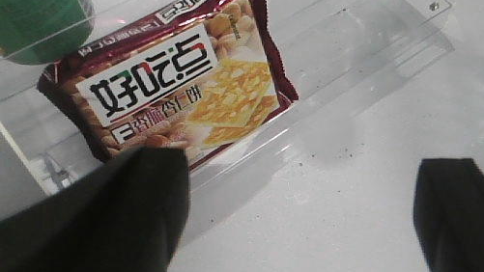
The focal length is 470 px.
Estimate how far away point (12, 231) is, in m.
0.074
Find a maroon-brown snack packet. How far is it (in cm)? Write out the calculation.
Pixel: (189, 77)
Edges: (83, 134), (272, 41)
Apparent size = √((272 − 83)² + (134 − 41)²) = 211 px
Real size ≈ 13.6 cm
Depth = focal length × real size ÷ apparent size = 470 × 13.6 ÷ 211 = 30.3 cm
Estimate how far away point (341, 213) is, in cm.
35.6
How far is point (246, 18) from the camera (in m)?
0.313
